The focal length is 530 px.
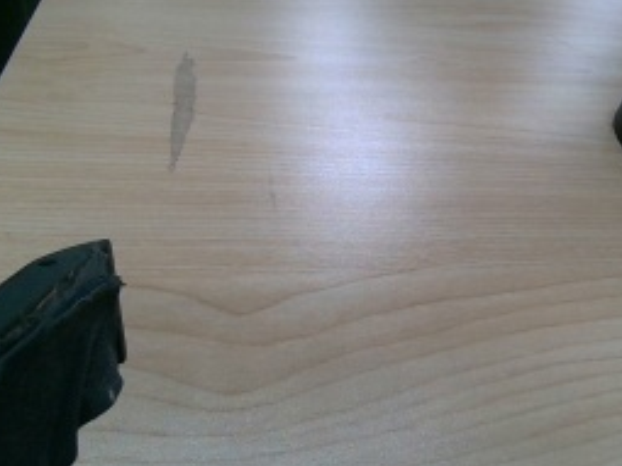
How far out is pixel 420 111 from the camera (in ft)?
0.81

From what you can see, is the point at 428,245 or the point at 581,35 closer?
the point at 428,245

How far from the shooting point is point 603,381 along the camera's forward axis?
0.478 feet

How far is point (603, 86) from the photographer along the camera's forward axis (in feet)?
0.97

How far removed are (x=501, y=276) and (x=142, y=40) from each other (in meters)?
0.21

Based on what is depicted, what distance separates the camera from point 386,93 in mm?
257

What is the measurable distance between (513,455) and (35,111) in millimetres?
207

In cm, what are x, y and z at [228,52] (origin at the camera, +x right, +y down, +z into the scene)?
(-4.1, -9.0, 26.8)

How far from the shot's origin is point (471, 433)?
0.13 meters

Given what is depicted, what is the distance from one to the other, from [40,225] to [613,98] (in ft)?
0.93

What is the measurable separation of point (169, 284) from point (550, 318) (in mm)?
116

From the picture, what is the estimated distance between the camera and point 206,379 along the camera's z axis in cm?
13.4

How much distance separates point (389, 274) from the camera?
168 mm

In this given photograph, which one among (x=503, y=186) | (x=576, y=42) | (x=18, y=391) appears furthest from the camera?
(x=576, y=42)

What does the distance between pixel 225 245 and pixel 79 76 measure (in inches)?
4.78

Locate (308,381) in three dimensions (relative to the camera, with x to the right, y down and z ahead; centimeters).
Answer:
(0.0, 3.9, 13.6)

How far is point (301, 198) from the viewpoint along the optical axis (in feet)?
0.63

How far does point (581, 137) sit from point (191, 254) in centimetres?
19.3

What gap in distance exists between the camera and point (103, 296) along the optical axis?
7.9 cm

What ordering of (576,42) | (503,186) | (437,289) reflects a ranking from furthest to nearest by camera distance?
(576,42) → (503,186) → (437,289)

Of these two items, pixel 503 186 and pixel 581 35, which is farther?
pixel 581 35

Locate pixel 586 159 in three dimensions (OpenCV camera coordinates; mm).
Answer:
(124, -33, 234)

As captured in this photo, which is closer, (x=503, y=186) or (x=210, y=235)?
(x=210, y=235)
